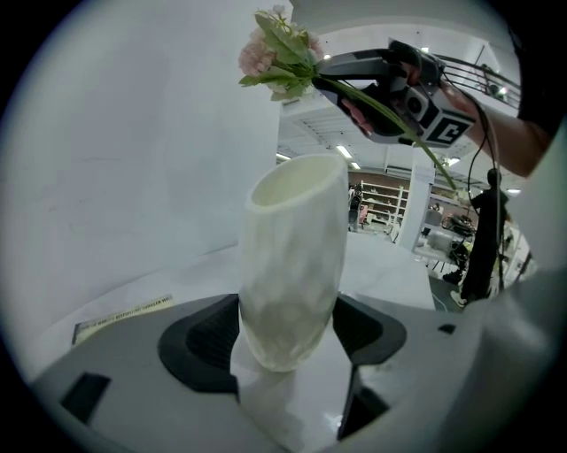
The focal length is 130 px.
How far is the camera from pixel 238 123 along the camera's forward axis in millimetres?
305

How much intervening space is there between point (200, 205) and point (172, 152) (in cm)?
13.9

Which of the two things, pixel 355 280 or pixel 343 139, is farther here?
pixel 343 139

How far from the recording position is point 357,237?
601mm

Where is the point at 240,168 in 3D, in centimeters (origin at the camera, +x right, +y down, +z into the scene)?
(-13.4, -17.2, 35.7)

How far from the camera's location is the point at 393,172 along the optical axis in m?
3.82

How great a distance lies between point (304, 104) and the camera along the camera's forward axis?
193.3cm

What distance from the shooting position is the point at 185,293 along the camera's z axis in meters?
0.19

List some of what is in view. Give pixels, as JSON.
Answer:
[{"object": "flowers", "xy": [276, 47]}, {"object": "white vase", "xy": [292, 266]}]

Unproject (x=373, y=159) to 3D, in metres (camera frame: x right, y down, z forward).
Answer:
(3.237, -2.531, 4.126)

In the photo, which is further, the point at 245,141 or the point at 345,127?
the point at 345,127

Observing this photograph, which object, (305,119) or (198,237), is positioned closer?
(198,237)

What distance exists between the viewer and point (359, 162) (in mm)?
4559

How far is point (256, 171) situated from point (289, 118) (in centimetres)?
284.4

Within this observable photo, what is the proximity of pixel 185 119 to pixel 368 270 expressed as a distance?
578 millimetres

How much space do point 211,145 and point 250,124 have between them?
147 mm

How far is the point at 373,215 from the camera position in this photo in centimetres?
432.1

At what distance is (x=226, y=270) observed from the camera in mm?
276
